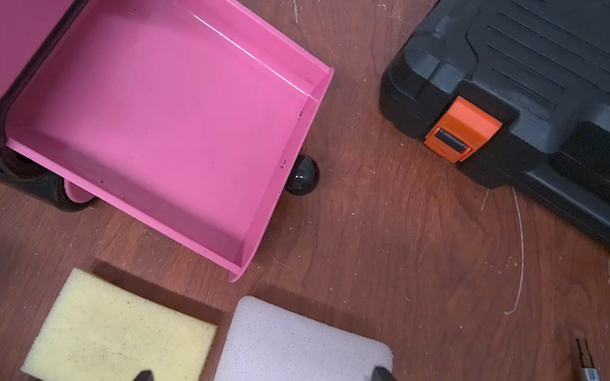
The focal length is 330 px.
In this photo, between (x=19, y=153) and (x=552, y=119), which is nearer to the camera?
(x=19, y=153)

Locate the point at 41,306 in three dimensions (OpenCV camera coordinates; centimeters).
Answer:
(-20.2, 8.2, 22.6)

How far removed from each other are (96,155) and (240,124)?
0.10 meters

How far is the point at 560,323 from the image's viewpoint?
287mm

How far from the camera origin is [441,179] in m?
0.32

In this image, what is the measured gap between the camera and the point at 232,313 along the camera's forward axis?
248 millimetres

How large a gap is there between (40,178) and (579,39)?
410 millimetres

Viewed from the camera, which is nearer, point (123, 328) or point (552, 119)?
point (123, 328)

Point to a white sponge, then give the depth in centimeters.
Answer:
(300,371), 21.9 centimeters

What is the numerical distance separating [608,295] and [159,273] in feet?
1.20

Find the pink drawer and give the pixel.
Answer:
(158, 107)

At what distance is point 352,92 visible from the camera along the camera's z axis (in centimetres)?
33.8

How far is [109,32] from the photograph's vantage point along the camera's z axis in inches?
8.88

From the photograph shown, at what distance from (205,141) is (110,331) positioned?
143mm

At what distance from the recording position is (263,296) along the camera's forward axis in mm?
255

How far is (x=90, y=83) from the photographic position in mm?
213

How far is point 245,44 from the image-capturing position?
269 millimetres

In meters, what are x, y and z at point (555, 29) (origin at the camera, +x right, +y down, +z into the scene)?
(0.195, -0.118, 0.292)

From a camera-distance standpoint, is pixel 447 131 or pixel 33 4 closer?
pixel 33 4
